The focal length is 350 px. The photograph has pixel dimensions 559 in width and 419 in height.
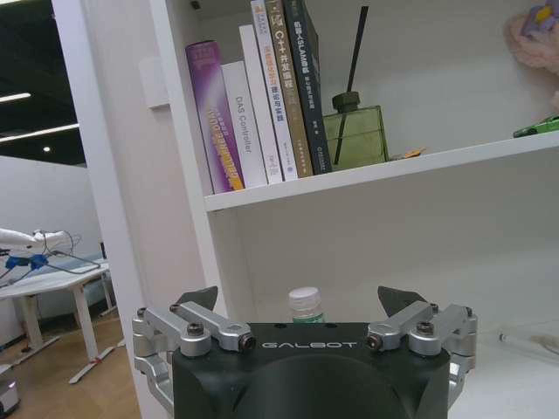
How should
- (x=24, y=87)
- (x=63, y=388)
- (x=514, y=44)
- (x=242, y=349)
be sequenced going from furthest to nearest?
(x=24, y=87), (x=63, y=388), (x=514, y=44), (x=242, y=349)

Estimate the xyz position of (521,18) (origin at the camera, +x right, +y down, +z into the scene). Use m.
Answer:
(0.424, -0.345, 0.601)

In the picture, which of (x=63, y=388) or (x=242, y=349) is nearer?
(x=242, y=349)

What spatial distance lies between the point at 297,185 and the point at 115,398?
2.330m

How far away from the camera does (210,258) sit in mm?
407

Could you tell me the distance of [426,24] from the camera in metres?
0.621

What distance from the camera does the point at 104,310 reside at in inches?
160.55

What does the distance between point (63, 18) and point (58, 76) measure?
510.7 centimetres

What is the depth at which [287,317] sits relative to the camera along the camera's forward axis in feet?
2.144

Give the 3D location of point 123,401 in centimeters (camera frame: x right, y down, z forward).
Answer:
(-95.8, 114.2, 208.1)

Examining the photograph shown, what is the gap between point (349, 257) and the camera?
647 millimetres

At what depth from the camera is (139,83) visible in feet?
2.091

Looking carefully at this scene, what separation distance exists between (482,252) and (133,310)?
0.672m

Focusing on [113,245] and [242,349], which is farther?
[113,245]

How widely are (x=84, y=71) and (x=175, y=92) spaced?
0.354 m

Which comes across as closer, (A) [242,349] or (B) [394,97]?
(A) [242,349]

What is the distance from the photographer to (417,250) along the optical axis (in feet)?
2.113

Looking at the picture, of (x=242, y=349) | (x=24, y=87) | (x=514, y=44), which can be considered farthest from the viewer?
(x=24, y=87)

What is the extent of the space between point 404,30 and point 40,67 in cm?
532.7

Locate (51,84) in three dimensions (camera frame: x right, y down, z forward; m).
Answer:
(-3.228, -1.830, 4.796)

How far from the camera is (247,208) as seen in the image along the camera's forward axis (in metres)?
0.642

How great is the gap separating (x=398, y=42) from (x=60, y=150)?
5.564 metres

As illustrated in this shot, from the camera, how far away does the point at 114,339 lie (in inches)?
124.41
